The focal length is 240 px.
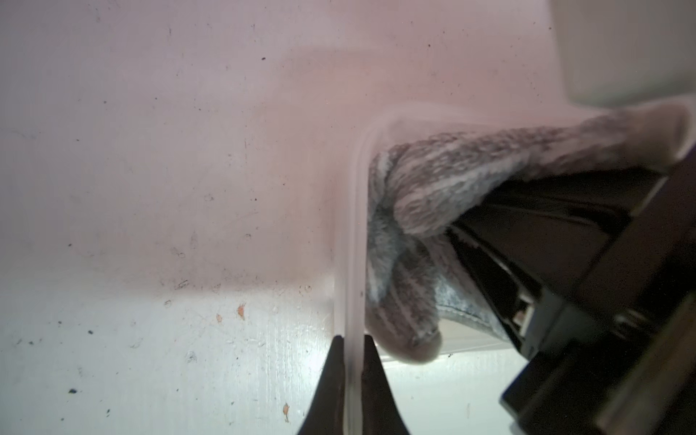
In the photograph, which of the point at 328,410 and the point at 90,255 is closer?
the point at 328,410

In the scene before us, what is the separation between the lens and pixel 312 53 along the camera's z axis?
0.14 m

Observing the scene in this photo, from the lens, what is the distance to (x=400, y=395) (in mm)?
157

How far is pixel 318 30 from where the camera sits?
0.14 meters

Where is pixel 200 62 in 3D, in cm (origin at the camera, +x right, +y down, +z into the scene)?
(-8.2, -7.9, 13.4)

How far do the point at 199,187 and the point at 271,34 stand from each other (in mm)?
92

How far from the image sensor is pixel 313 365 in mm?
148

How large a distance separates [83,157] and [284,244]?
110mm

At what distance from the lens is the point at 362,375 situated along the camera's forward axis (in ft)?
0.24

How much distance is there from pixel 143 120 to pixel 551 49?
0.858ft

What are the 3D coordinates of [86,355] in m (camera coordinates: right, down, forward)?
(-0.138, 0.069, 0.127)

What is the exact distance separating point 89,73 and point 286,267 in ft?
0.46

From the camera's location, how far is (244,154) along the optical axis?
13.8 centimetres

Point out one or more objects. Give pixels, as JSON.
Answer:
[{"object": "large lunch box", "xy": [354, 226]}, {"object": "mottled grey cloth", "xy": [434, 195]}]

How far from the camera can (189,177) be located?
134 mm

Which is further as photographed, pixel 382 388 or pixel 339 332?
pixel 339 332

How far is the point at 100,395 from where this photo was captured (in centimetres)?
12.9
